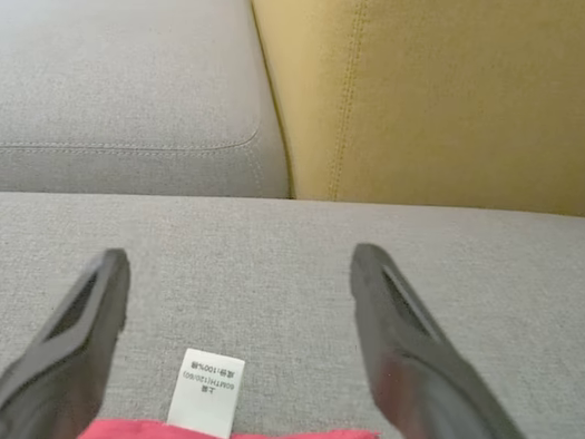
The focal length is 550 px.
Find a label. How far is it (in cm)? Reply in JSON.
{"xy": [206, 391], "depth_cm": 23.2}
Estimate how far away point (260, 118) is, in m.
0.63
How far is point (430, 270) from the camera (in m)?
0.34
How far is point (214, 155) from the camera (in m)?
0.57
